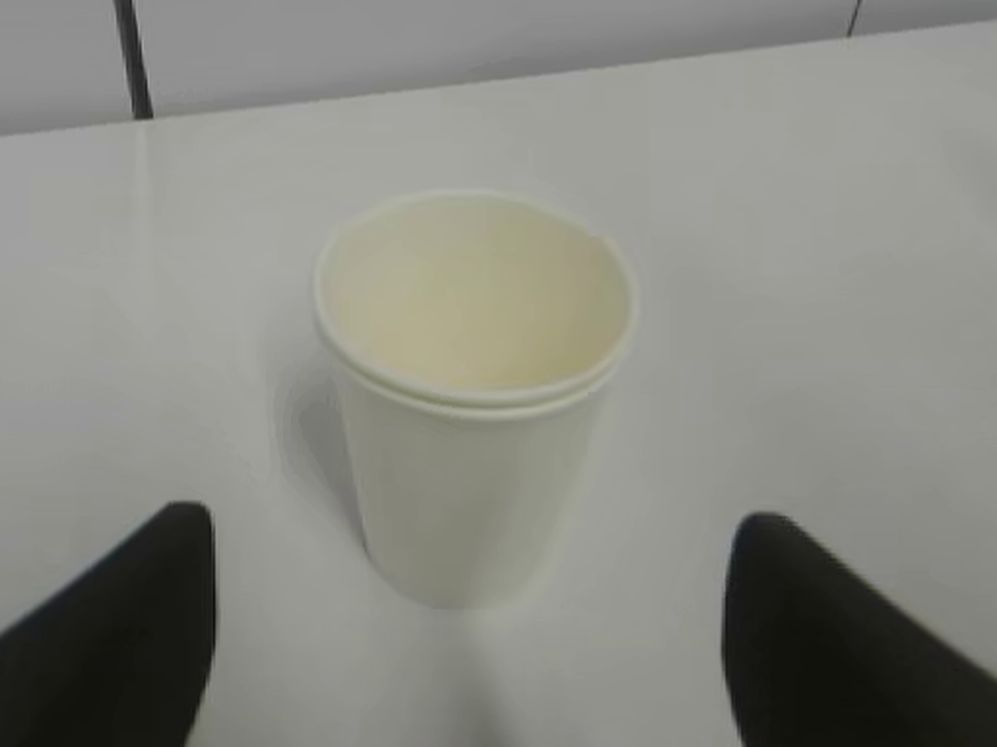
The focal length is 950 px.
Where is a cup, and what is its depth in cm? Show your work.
Pixel: (478, 315)
Endpoints: (374, 562), (513, 198)
Span in the image = √((513 − 374)² + (562 − 198)²) = 390 px
Physical span ≈ 10.1 cm
Depth = focal length × physical span / span in the image = 950 × 10.1 / 390 = 24.6 cm
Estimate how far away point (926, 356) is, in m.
0.33
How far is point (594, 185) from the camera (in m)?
0.41
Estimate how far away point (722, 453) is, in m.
0.29
